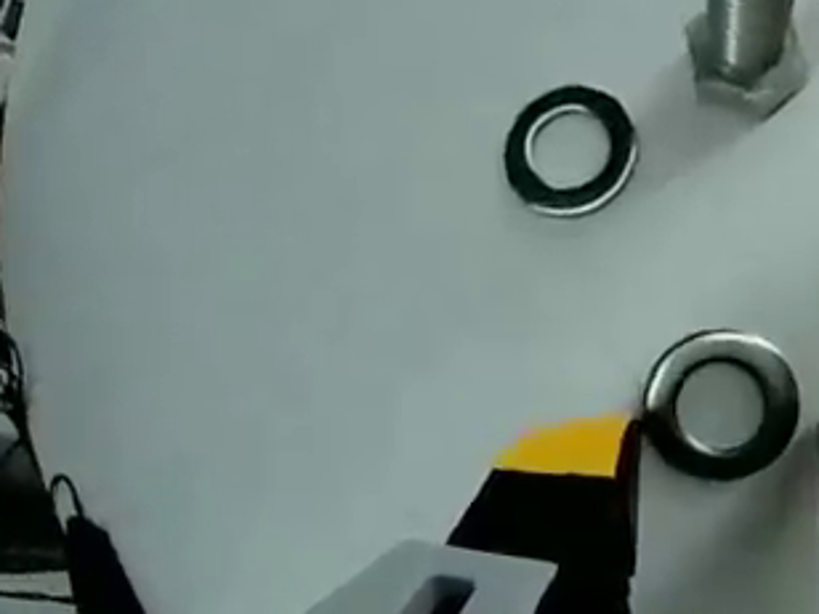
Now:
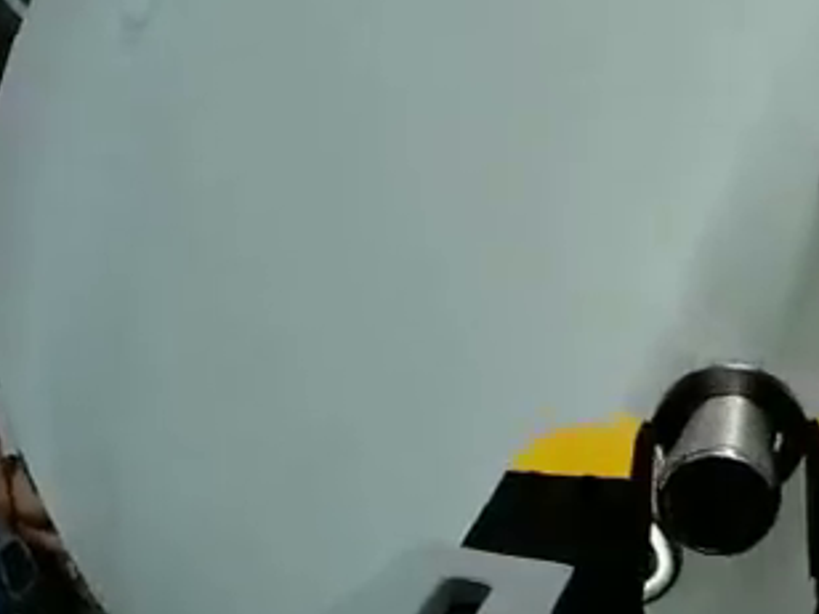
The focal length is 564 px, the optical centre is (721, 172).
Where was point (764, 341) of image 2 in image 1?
[799, 19]
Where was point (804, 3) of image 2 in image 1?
out of view
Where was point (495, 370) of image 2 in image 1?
out of view
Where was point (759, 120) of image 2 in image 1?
out of view
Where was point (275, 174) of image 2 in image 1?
out of view
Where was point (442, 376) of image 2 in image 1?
out of view
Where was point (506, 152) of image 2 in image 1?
out of view
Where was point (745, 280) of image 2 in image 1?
out of view
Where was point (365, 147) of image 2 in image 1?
out of view
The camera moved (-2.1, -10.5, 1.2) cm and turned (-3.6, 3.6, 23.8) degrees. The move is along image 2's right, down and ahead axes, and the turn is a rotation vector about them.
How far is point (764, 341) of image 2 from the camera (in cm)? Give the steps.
In image 1: (799, 19)
Lens distortion: small
Corrected for the turn = (799, 19) rotated by (3.6, -3.6, -23.8) degrees = (689, -30)
Shift in y = -30 − 341 = -371 px
Pixels from centre = -30 − 172 = -202 px
Depth = (focal length × move down − pixels from centre × move ahead) ÷ shift = (564 × (-10.5) − (-202) × 1.2) ÷ (-371) = (-5922 − (-242.4)) ÷ (-371) = -5679.6 ÷ (-371) = 15.3 cm
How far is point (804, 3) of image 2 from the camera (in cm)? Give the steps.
In image 1: out of view, so can't triangulate
Depth by eye ≈ 17.1 cm
